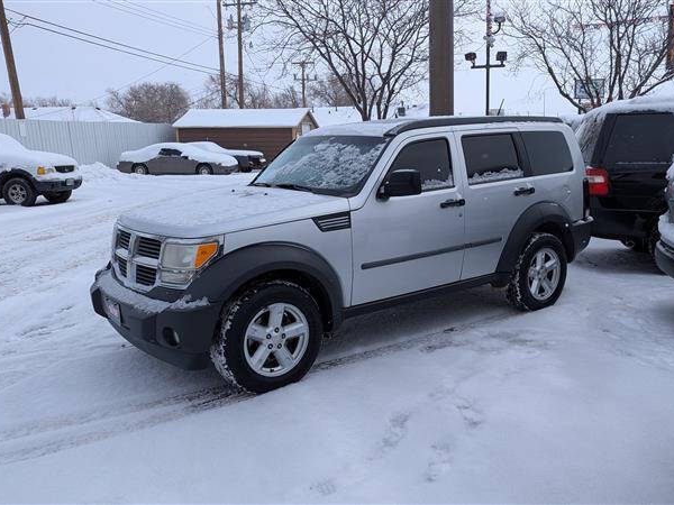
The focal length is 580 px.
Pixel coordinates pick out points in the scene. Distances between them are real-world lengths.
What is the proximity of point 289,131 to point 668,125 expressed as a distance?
31.5m

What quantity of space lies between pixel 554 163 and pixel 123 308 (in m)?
4.20

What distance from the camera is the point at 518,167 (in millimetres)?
5398

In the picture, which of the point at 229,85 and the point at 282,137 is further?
the point at 229,85

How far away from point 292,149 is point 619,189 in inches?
159

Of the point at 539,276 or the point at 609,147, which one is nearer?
the point at 539,276

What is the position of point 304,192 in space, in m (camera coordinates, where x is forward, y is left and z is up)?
(4.56, 0.25, 0.47)

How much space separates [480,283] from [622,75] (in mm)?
13253

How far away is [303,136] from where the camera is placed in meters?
5.56

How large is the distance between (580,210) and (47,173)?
1303 cm

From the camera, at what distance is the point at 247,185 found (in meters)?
5.31

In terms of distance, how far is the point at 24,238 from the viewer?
10.2m

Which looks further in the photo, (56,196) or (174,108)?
(174,108)

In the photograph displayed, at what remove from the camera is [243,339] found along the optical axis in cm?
380

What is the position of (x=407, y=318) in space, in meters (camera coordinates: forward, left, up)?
(5.50, -0.67, -0.63)

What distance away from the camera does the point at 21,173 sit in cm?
1457

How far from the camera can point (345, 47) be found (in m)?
15.8

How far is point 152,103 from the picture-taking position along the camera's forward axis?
7741 cm

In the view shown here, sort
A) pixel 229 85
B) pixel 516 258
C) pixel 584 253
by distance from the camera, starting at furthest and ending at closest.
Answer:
pixel 229 85 → pixel 584 253 → pixel 516 258

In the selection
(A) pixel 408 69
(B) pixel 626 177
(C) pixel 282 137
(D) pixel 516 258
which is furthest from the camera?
(C) pixel 282 137

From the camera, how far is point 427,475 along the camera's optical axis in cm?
298

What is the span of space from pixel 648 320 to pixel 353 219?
120 inches

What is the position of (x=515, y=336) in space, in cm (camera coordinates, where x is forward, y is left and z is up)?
(489, -153, -72)
